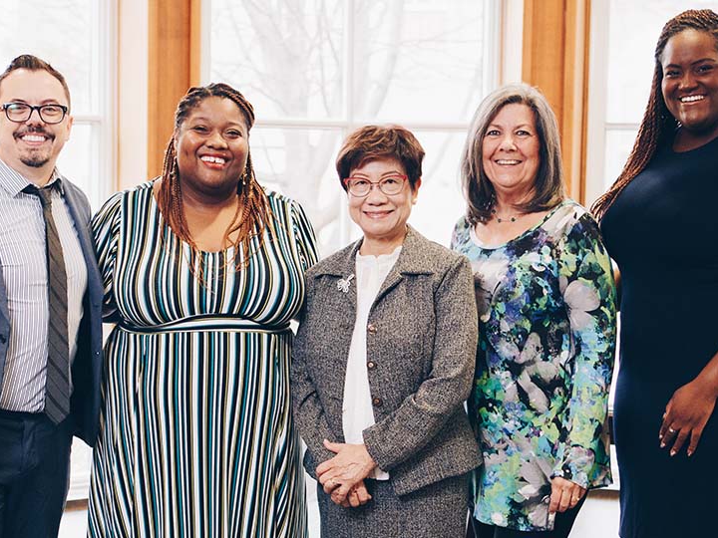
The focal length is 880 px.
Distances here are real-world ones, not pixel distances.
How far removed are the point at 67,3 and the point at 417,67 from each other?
4.74 feet

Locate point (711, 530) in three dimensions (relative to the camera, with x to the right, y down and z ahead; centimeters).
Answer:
(76, 56, 191)

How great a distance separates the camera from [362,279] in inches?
76.6

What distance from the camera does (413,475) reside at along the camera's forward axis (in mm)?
1844

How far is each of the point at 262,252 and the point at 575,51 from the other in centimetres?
210

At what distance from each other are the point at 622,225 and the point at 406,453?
722 millimetres

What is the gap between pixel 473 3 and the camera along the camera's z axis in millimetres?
3794

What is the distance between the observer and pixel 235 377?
197cm

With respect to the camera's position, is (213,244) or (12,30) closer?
(213,244)

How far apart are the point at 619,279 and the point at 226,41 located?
82.2 inches

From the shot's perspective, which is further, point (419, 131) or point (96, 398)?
point (419, 131)

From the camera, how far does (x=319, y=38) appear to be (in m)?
3.69

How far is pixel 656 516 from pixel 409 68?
2.33 m

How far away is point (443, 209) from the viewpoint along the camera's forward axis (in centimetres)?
390

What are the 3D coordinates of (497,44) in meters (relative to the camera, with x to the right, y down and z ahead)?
(0.59, -0.96, 3.80)

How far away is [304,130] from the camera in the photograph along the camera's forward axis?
3.72m

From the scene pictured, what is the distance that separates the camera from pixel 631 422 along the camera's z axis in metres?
1.99

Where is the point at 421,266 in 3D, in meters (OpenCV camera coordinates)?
(0.13, -0.01, 1.88)

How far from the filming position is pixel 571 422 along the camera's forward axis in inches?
73.1

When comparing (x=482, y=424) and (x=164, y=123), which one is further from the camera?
(x=164, y=123)

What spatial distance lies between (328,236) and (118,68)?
3.62ft
